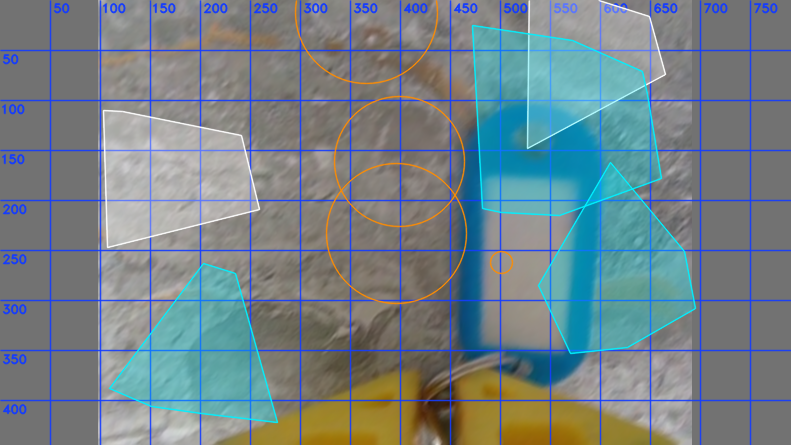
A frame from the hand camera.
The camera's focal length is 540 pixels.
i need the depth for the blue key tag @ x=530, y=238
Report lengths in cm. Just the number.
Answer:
9.2
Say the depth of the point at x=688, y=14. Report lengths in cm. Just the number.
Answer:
8.4
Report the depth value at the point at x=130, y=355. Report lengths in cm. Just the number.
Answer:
9.1
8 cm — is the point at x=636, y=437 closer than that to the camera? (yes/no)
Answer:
Yes.
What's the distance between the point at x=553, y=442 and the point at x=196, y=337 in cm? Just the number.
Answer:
5.8
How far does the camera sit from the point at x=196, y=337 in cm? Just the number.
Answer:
9.1
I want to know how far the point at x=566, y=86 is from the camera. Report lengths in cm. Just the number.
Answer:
8.5
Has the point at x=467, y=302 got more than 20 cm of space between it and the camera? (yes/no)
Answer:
No.
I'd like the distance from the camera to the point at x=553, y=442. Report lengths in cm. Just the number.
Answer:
7.3
